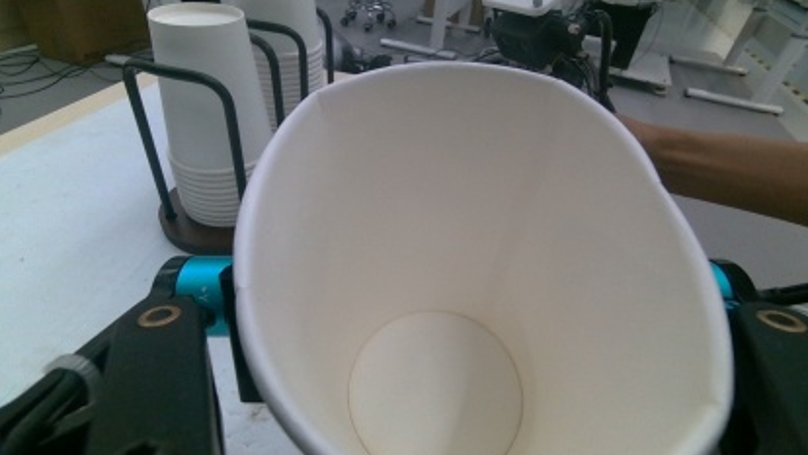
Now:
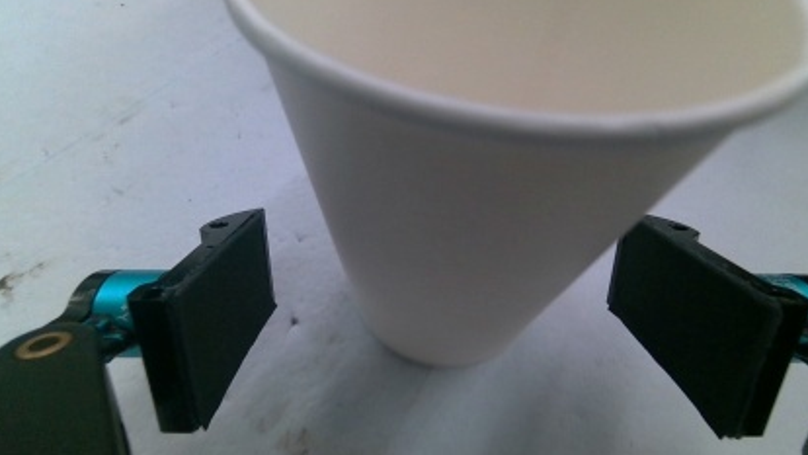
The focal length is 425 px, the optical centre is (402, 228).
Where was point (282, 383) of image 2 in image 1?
out of view
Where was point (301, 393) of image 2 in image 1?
out of view
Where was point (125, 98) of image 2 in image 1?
[41, 346]
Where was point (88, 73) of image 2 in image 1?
[1, 329]
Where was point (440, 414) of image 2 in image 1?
out of view
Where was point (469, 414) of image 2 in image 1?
out of view
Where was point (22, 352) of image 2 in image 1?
on the gripper
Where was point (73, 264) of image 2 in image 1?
out of view
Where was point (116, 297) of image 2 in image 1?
on the gripper
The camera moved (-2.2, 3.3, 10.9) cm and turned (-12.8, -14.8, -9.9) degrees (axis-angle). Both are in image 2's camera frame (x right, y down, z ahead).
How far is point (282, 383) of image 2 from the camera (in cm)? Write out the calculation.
Same point in image 1: out of view, so can't triangulate
Depth by eye: about 11.1 cm
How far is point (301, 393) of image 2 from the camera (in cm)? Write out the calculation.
Same point in image 1: out of view, so can't triangulate
Depth by eye: about 11.0 cm
